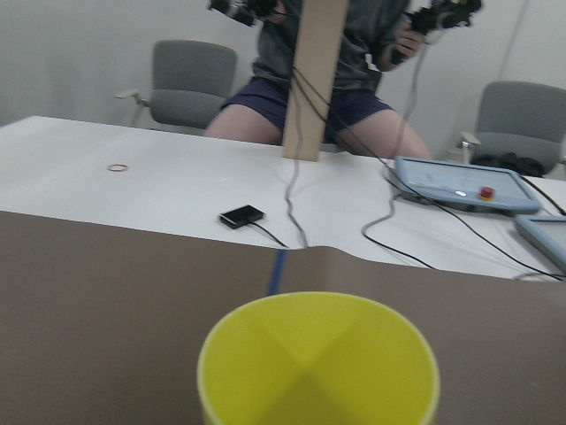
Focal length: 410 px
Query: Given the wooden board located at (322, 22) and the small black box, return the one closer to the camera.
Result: The small black box is closest.
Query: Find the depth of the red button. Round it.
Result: Its depth is about 0.79 metres.
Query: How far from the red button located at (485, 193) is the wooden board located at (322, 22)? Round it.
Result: Approximately 0.47 metres.
